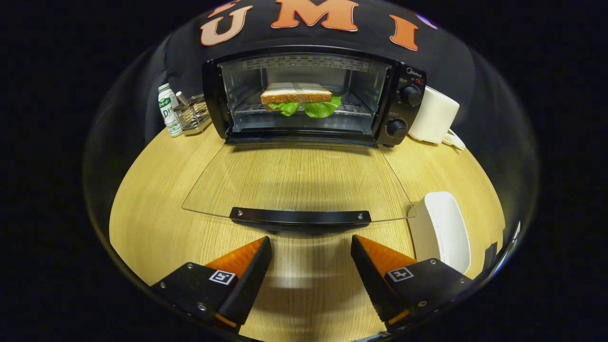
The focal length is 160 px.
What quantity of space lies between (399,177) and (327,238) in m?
0.16

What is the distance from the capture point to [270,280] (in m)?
0.12

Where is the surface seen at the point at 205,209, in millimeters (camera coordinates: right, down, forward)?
(-137, 49, 171)

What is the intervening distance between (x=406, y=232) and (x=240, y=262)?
0.614 feet

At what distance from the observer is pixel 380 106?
199 millimetres

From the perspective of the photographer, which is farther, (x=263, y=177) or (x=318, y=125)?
(x=318, y=125)

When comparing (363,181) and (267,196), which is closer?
(267,196)

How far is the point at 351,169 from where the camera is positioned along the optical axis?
23.2 centimetres

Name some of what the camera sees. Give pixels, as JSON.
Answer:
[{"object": "glass door", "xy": [299, 175]}, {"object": "wire holder", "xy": [192, 114]}, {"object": "wooden table", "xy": [152, 223]}, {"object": "empty white dish", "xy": [444, 230]}]

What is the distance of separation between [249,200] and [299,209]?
0.217 feet

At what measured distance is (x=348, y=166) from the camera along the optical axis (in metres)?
0.24

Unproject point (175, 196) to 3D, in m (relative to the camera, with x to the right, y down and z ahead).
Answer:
(-0.213, 0.036, 0.180)

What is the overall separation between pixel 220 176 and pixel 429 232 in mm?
292

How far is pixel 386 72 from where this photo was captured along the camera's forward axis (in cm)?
15.4

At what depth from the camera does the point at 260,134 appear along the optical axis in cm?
23.1

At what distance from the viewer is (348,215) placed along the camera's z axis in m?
0.13

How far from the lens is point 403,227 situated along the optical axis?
6.40 inches

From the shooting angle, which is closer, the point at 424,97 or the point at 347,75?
the point at 424,97
